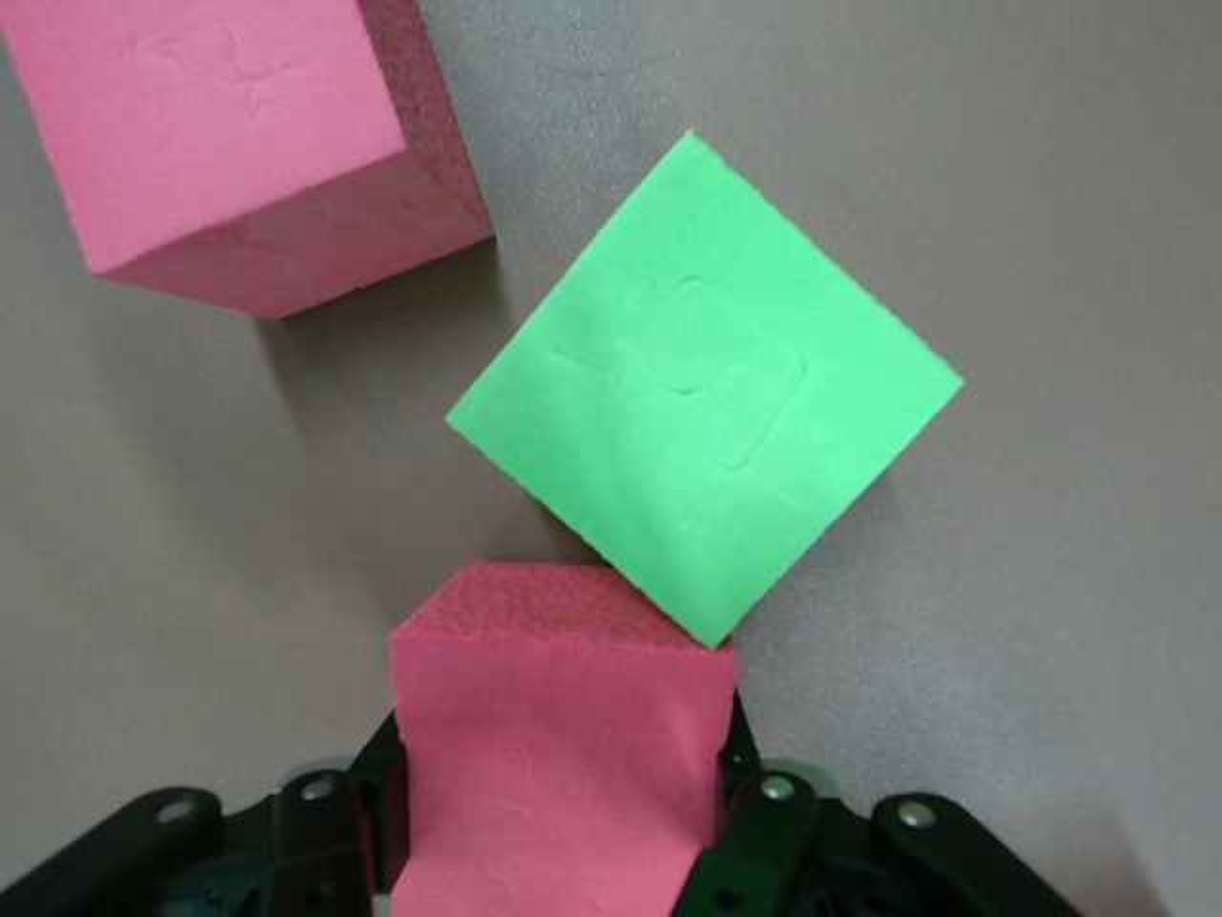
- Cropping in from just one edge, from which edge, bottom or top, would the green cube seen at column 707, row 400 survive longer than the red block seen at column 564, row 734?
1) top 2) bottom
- 2
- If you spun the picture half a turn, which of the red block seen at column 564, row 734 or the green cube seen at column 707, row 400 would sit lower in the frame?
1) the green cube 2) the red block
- 1
